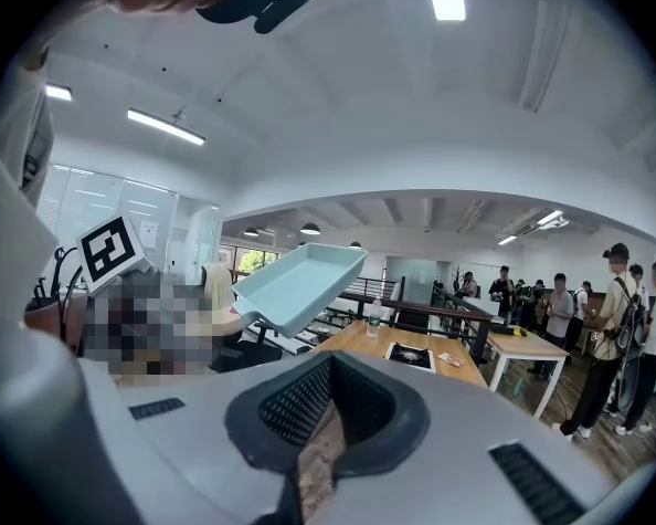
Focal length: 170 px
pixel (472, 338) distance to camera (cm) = 114.6
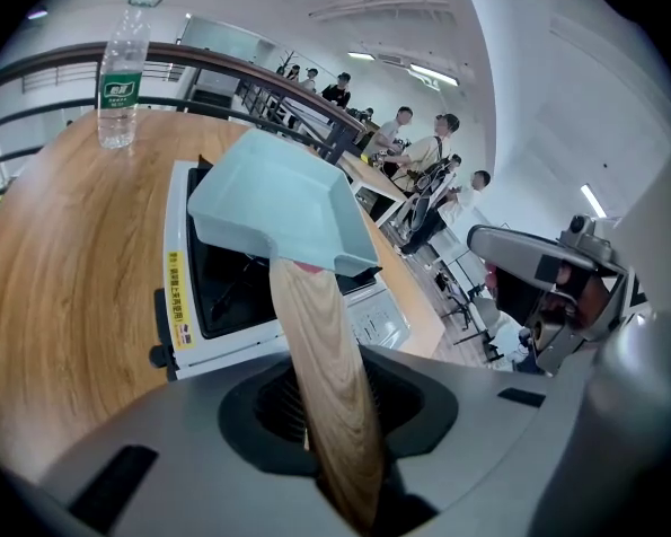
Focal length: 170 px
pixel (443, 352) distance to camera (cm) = 182.2
